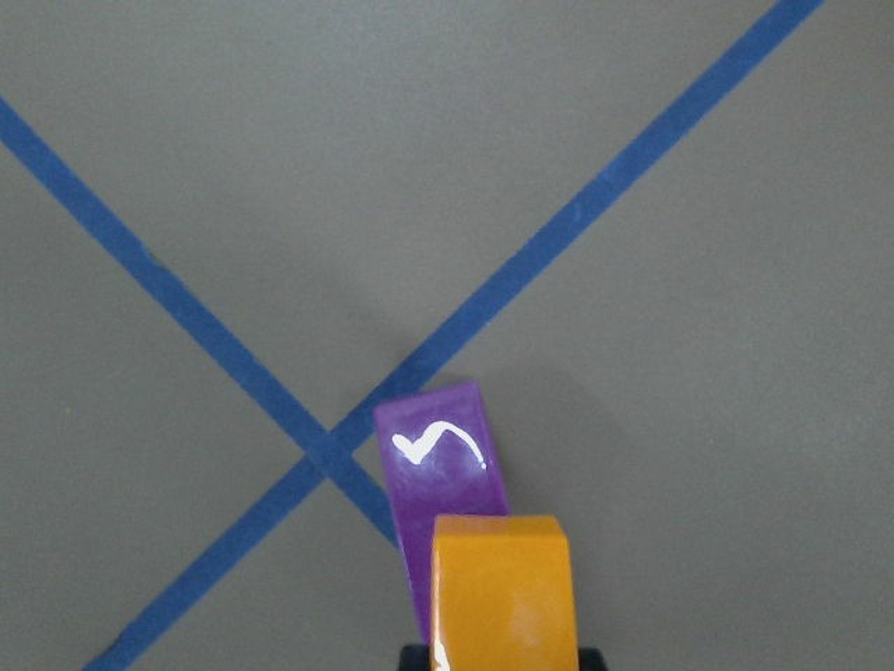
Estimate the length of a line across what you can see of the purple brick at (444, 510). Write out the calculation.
Real size ≈ 3.2 cm
Opposite edges: (394, 523), (506, 496)
Size in the image = √((506 − 394)² + (523 − 496)²) = 115 px
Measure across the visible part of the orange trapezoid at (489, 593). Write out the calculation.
Real size ≈ 3.2 cm
Opposite edges: (432, 593), (573, 593)
Size in the image = 573 − 432 = 141 px
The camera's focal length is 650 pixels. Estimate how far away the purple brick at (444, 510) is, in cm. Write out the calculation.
Distance from the camera = focal length × real size ÷ size in the image = 650 × 3.2 ÷ 115 = 18.1 cm
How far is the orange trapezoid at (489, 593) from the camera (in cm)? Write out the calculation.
Distance from the camera = focal length × real size ÷ size in the image = 650 × 3.2 ÷ 141 = 14.8 cm
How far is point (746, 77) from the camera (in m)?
0.202
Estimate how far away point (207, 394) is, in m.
0.208
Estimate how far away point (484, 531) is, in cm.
15.3
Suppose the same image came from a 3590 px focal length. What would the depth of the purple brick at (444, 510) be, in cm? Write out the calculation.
Distance from the camera = focal length × real size ÷ size in the image = 3590 × 3.2 ÷ 115 = 99.9 cm
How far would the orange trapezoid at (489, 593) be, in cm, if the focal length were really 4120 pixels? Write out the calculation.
Distance from the camera = focal length × real size ÷ size in the image = 4120 × 3.2 ÷ 141 = 93.5 cm
